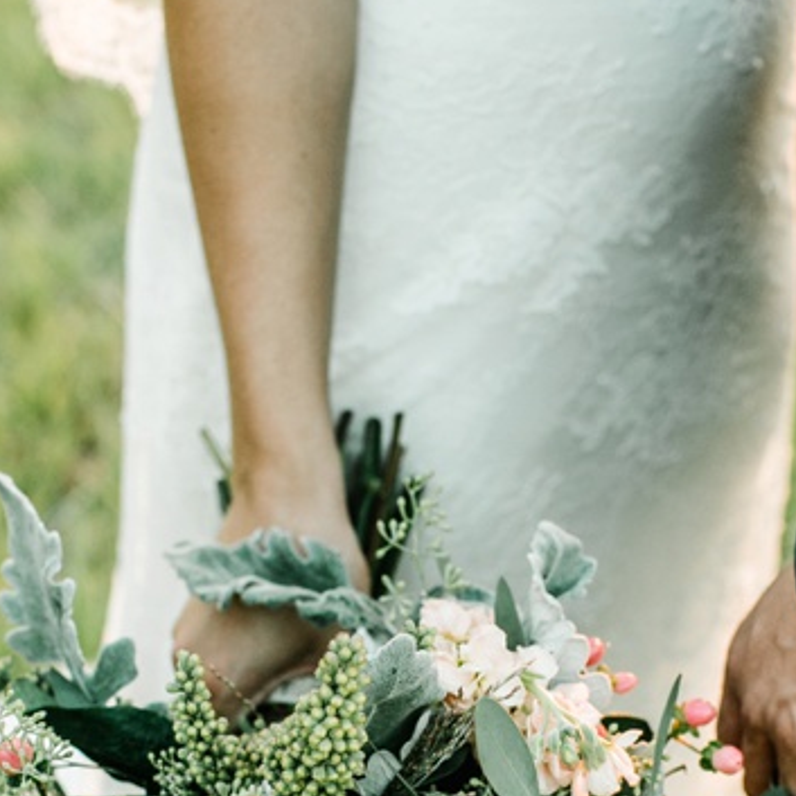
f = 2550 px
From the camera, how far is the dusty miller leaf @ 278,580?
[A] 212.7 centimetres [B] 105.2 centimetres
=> [B] 105.2 centimetres
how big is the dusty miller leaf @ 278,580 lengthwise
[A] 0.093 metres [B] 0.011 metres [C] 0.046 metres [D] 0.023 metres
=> [A] 0.093 metres
